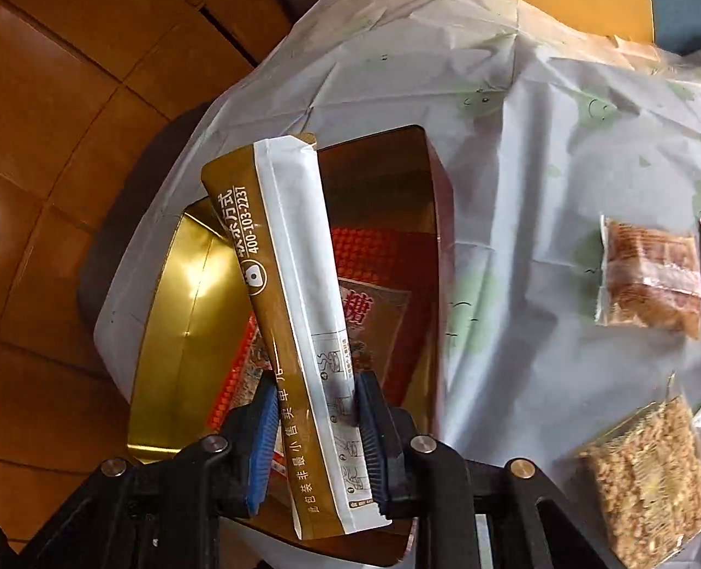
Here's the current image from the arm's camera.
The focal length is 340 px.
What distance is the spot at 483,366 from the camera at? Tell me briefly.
Looking through the camera, the spot at 483,366 is about 192 millimeters away.
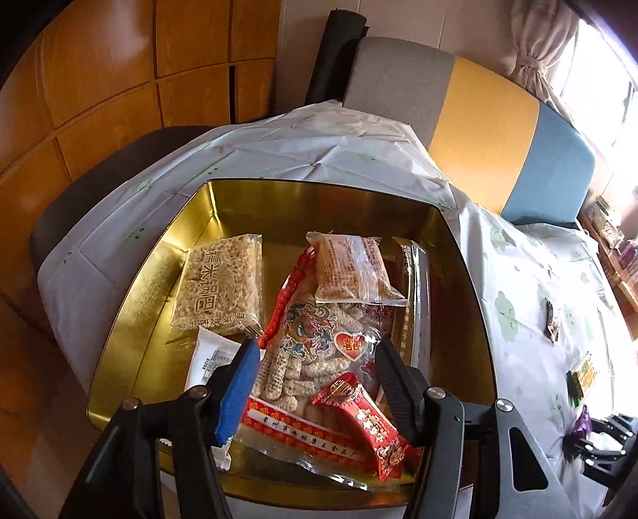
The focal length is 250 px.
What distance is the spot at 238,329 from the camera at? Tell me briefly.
Looking through the camera, the spot at 238,329 is about 169 millimeters away.
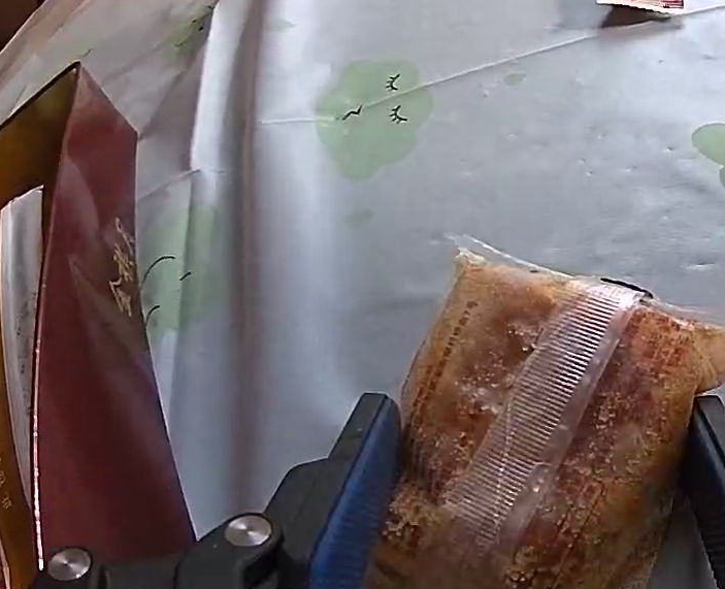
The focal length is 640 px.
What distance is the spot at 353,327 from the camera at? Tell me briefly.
Looking through the camera, the spot at 353,327 is about 170 millimeters away.
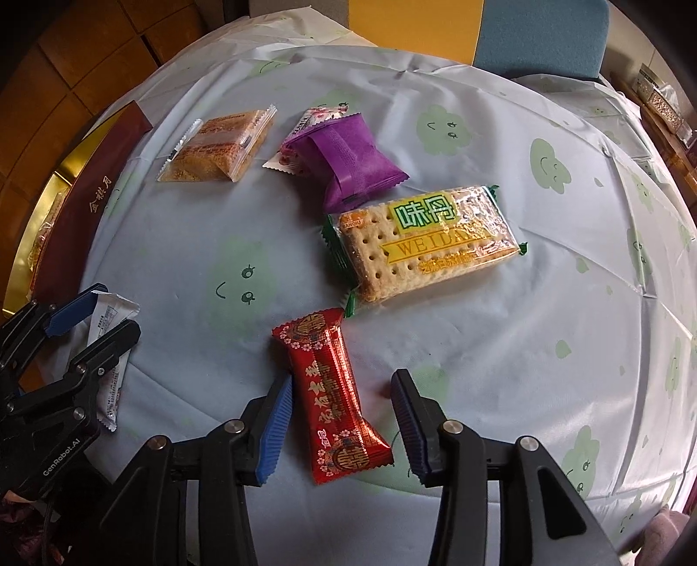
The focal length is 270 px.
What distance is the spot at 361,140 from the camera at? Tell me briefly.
Looking through the camera, the spot at 361,140 is about 134 millimeters away.
